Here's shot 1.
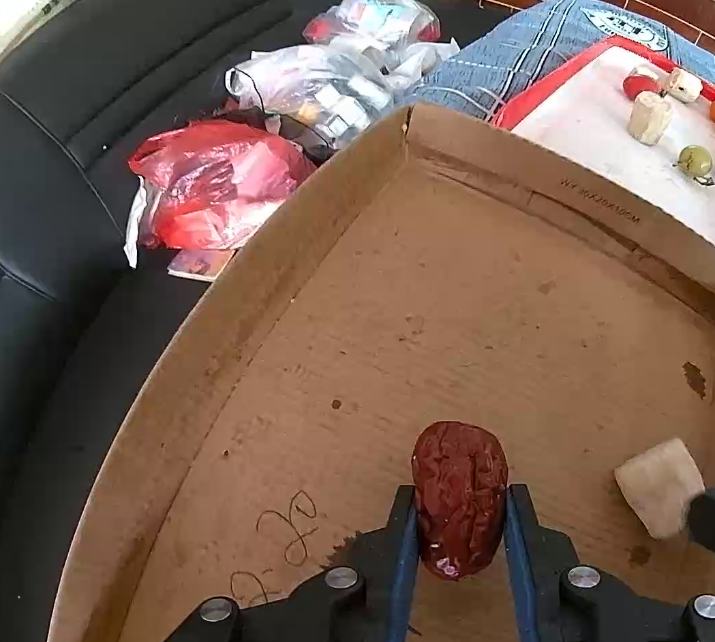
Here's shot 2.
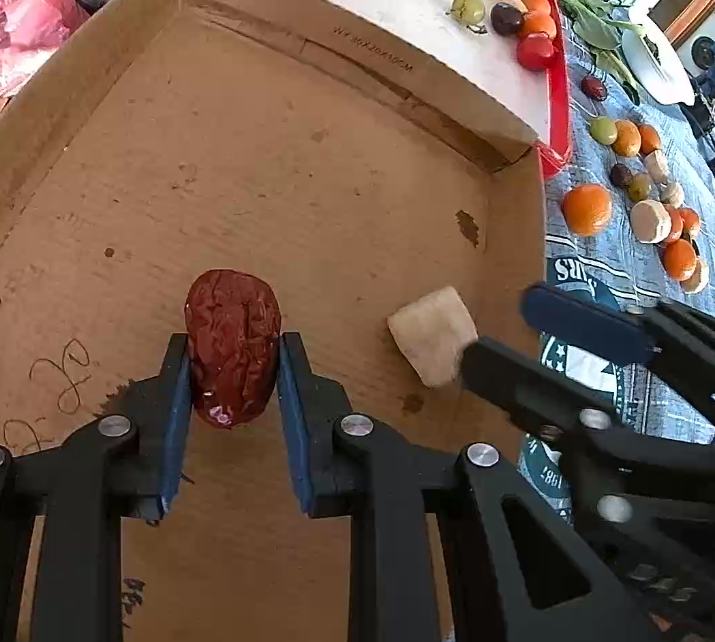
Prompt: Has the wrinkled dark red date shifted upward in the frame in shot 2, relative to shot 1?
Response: Yes.

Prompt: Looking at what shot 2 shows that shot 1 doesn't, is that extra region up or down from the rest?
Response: Down.

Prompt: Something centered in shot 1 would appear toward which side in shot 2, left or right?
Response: Left.

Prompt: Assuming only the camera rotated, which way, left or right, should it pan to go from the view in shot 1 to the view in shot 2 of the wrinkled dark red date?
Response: Right.

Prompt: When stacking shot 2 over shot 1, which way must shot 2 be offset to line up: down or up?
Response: Down.

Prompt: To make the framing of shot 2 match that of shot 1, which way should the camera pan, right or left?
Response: Left.

